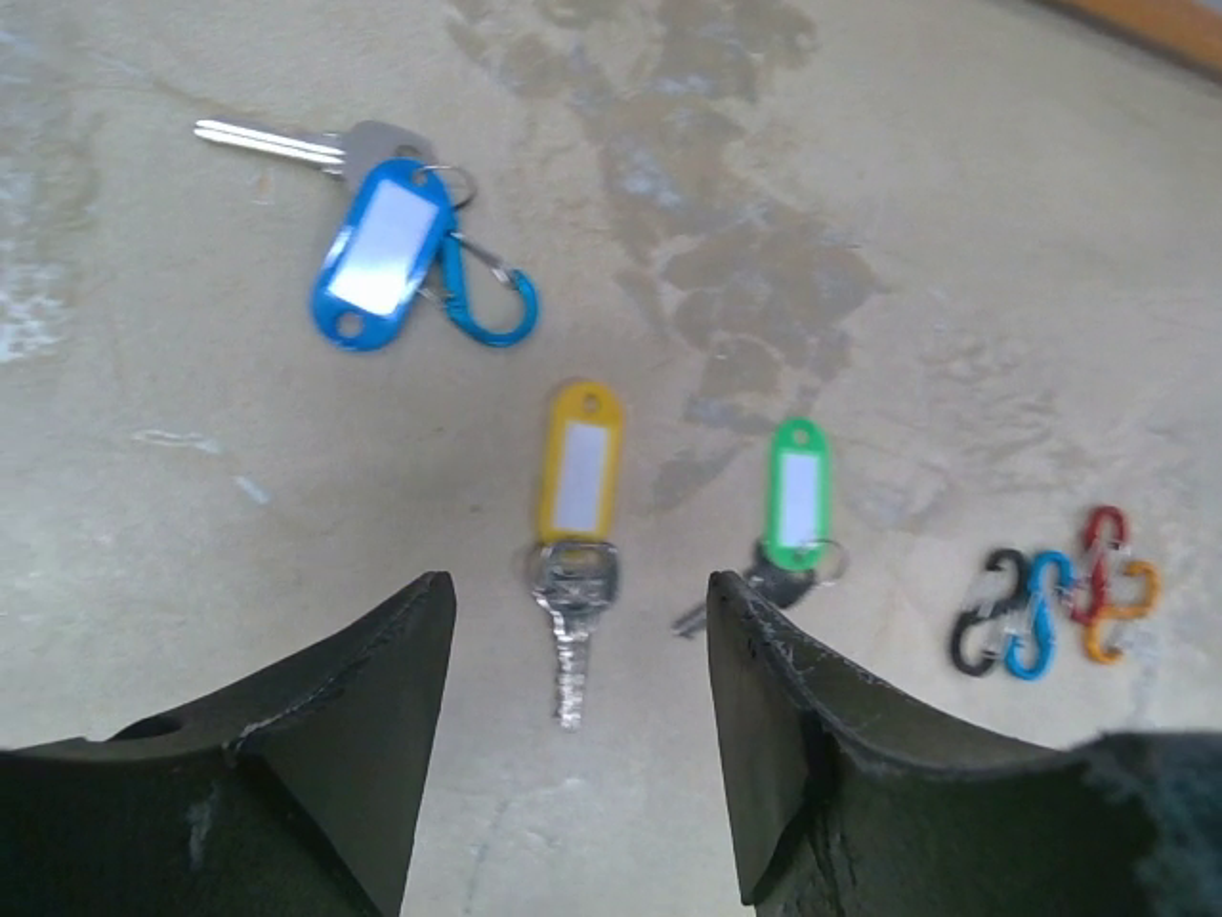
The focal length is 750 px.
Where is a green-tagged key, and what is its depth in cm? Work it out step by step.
Position in the image: (799, 488)
Edges: (795, 570), (802, 419)
Size in the image = sqrt((802 - 795)**2 + (570 - 419)**2) = 151 px
Real size ~ 4.9 cm
Distance from the camera = focal length * real size / size in the image = 750 * 4.9 / 151 = 24.3 cm
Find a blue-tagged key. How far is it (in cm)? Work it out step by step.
Position in the image: (401, 218)
Edges: (336, 342), (429, 166)
Size in the image = sqrt((429 - 336)**2 + (342 - 166)**2) = 199 px
Real size ~ 4.8 cm
Distance from the camera = focal length * real size / size in the image = 750 * 4.8 / 199 = 18.1 cm
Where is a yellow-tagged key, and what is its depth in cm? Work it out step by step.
Position in the image: (587, 411)
Edges: (573, 537), (591, 383)
Size in the image = sqrt((591 - 573)**2 + (537 - 383)**2) = 155 px
Real size ~ 4.3 cm
Distance from the camera = focal length * real size / size in the image = 750 * 4.3 / 155 = 20.8 cm
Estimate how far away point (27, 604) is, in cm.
15.6
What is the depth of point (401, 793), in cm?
10.9
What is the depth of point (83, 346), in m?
0.161
